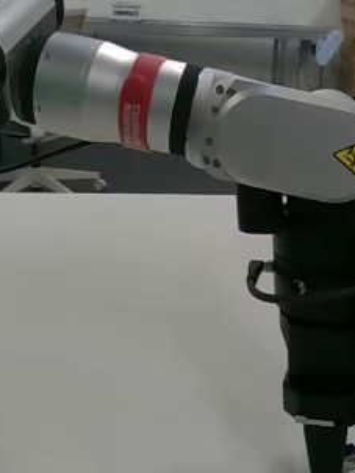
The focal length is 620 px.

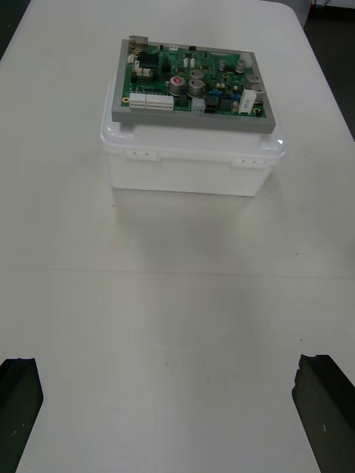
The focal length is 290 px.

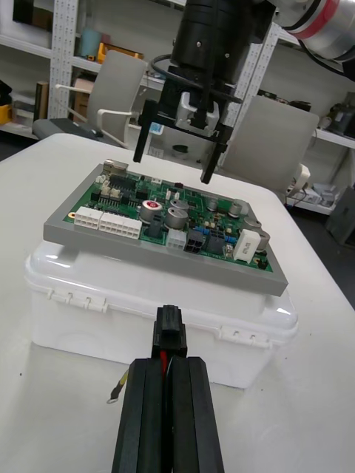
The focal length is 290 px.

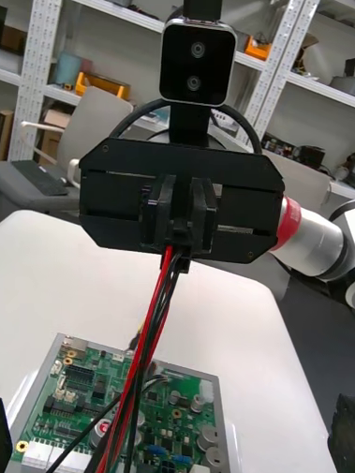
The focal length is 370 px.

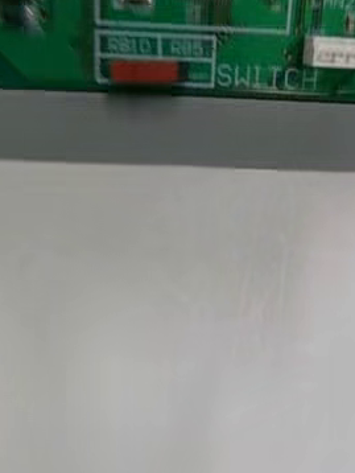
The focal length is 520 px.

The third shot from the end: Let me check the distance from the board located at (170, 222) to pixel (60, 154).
612 mm.
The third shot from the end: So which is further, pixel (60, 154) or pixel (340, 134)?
Pixel (340, 134).
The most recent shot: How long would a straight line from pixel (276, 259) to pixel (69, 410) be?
116 mm.
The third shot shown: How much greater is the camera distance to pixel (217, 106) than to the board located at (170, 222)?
66 mm.
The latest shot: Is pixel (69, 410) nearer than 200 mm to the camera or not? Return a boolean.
False
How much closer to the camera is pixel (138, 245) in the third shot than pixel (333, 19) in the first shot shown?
4689 mm.
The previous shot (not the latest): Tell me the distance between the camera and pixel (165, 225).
148 mm.
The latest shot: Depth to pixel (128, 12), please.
69 mm.
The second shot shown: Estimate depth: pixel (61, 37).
655 mm.
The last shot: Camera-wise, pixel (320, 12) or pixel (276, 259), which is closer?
Pixel (320, 12).
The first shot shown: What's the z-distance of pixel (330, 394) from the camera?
433 mm.
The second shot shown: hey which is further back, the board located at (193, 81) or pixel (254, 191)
Pixel (254, 191).
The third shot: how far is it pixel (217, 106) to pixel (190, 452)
314 mm.
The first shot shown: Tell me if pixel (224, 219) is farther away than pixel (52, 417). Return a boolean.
True
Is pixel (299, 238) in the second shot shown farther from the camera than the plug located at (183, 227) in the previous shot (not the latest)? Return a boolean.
True
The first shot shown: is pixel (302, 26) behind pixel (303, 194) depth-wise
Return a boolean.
True
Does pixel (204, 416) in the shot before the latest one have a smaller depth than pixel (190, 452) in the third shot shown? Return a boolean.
False
